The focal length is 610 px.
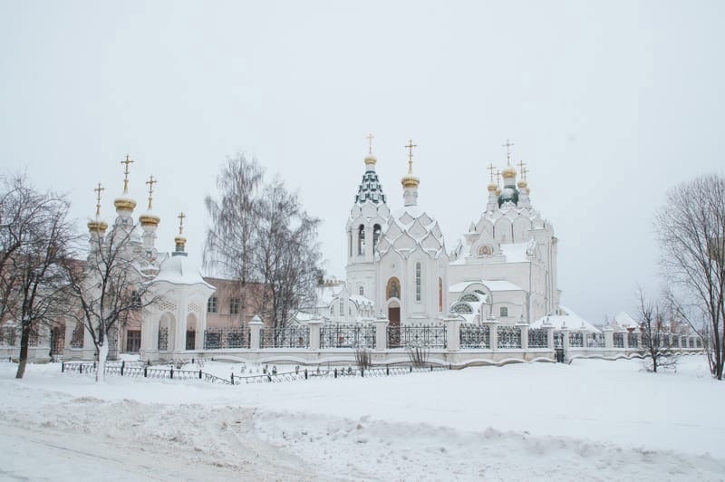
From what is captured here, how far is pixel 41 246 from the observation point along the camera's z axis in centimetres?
1770

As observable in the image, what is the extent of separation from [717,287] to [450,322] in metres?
10.0

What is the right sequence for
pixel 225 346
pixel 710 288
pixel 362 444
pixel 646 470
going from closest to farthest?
pixel 646 470
pixel 362 444
pixel 710 288
pixel 225 346

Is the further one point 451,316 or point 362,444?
point 451,316

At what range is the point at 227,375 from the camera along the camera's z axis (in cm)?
1869

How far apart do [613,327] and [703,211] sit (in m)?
20.3

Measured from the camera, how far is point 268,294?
29.9m

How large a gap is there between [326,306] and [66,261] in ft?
98.5

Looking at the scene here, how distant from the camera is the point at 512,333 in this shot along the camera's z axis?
25.5 m

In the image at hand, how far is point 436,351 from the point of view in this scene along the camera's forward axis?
22.5 metres

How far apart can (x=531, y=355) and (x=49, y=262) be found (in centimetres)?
1871

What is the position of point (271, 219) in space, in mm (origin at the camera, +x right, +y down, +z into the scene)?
(-4501, -1052, 30219)

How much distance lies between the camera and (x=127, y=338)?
1270 inches

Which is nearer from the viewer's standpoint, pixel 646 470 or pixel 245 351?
pixel 646 470

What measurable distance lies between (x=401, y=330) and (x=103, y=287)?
10.6 m

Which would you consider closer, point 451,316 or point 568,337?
point 451,316

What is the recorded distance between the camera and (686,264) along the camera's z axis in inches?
914

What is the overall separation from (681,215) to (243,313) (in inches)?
776

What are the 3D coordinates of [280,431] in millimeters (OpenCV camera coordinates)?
(-1346, 3132, 10039)

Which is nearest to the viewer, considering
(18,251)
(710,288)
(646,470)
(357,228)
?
(646,470)

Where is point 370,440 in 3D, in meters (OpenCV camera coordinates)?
(0.11, 2.98, 9.12)

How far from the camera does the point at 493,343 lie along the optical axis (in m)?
23.7

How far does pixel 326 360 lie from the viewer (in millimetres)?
22984
